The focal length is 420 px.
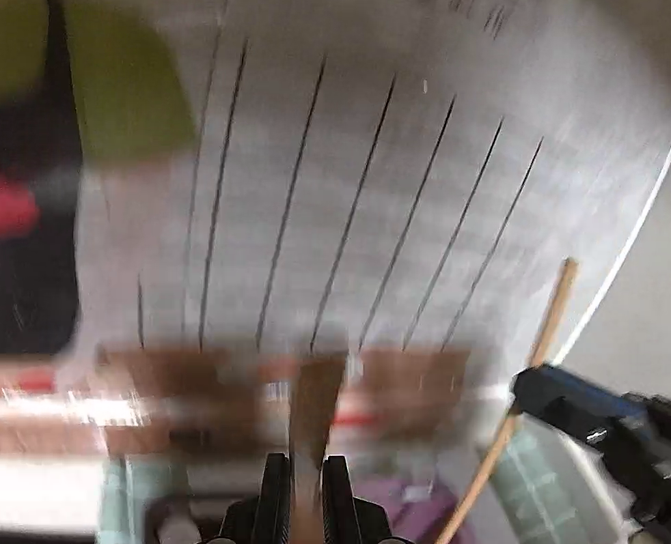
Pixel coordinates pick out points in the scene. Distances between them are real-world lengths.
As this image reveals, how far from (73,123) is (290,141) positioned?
0.115 metres

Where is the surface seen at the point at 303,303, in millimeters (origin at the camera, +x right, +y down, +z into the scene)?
(-22, 21, 283)

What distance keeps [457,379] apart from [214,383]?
226 millimetres

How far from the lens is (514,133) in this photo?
0.257m

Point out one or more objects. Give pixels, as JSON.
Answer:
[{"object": "wooden spoon", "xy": [317, 414]}]

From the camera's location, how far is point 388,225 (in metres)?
0.270

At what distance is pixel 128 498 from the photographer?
25.5cm

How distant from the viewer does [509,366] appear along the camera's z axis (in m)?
0.407

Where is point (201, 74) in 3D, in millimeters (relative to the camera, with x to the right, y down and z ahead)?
(-63, -101, 186)

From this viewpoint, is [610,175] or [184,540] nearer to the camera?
[184,540]

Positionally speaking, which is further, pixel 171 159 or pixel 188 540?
pixel 171 159

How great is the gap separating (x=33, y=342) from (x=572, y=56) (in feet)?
1.366

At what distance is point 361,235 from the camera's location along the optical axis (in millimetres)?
268

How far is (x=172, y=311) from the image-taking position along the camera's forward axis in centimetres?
25.3

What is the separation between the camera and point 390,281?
0.295 m

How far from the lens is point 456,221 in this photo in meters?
0.284

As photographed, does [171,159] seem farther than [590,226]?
No

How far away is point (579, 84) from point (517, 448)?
1.237 feet
